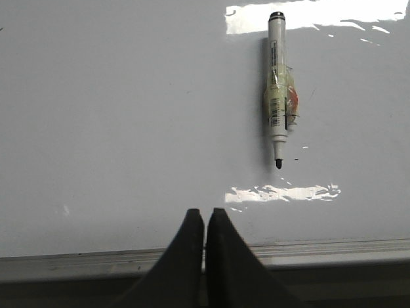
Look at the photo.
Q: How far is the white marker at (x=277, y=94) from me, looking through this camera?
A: About 10 inches.
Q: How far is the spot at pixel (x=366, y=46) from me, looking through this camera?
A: About 12 inches.
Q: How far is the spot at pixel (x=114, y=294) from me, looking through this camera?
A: About 11 inches.
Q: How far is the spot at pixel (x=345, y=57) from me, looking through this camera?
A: About 12 inches.
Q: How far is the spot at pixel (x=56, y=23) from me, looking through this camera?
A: About 12 inches.
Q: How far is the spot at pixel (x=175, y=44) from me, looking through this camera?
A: About 12 inches.
